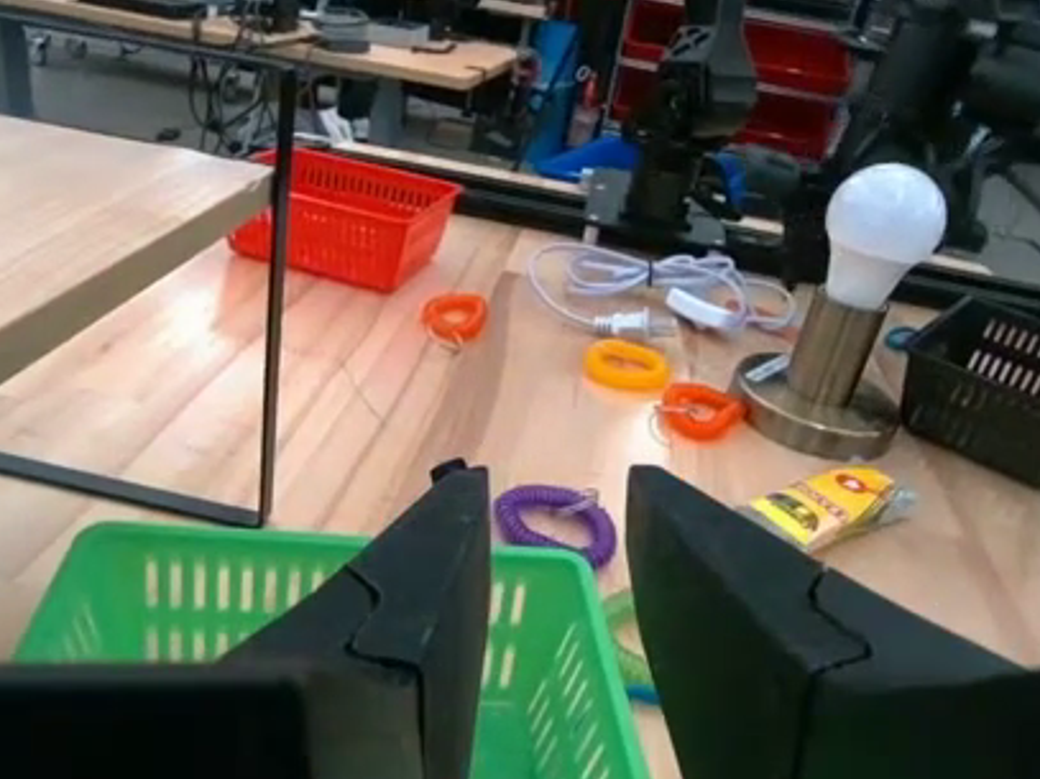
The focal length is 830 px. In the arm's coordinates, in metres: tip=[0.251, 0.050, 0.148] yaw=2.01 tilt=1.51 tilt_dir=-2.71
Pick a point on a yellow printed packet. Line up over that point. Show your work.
Yellow printed packet: pixel (847, 499)
Spot straight below the gripper: below the image
Offset right in the image ≈ 0.175 m
Offset up in the image ≈ 0.239 m
Image right, in the arm's axes = (cos(yaw), sin(yaw)) = (cos(2.01), sin(2.01)) = (-0.425, 0.905)
Image up, in the arm's axes = (-sin(yaw), cos(yaw)) = (-0.905, -0.425)
Move = offset right * image right + offset up * image up = 0.175 * (-0.425, 0.905) + 0.239 * (-0.905, -0.425) = (-0.291, 0.057) m
New position = tip + move = (0.251, 0.050) + (-0.291, 0.057) = (-0.040, 0.107) m
Distance to move = sqrt((-0.291)^2 + 0.057^2) = 0.297 m
Lined up already (within 0.02 m)? 0.297 >= 0.02, so no
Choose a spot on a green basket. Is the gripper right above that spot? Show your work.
Green basket: pixel (164, 591)
Spot straight below the gripper: below the image
Offset right in the image ≈ -0.097 m
Offset up in the image ≈ 0.109 m
Image right, in the arm's axes = (cos(yaw), sin(yaw)) = (cos(2.01), sin(2.01)) = (-0.425, 0.905)
Image up, in the arm's axes = (-sin(yaw), cos(yaw)) = (-0.905, -0.425)
Move = offset right * image right + offset up * image up = -0.097 * (-0.425, 0.905) + 0.109 * (-0.905, -0.425) = (-0.057, -0.134) m
New position = tip + move = (0.251, 0.050) + (-0.057, -0.134) = (0.194, -0.084) m
Distance to move = sqrt((-0.057)^2 + (-0.134)^2) = 0.146 m
Lined up (within 0.02 m)? 0.146 >= 0.02, so no
